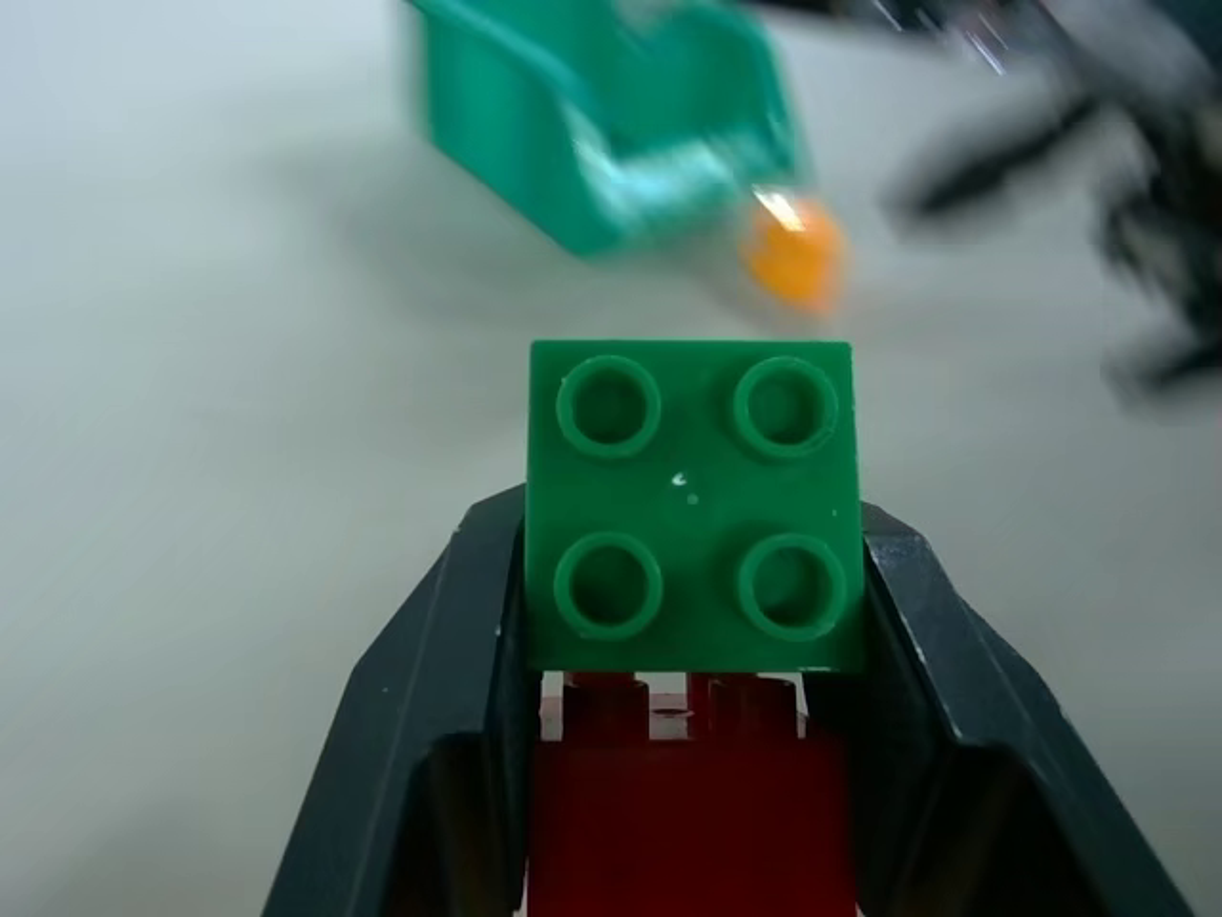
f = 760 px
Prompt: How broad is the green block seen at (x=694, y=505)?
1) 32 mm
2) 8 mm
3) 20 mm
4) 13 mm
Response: 1

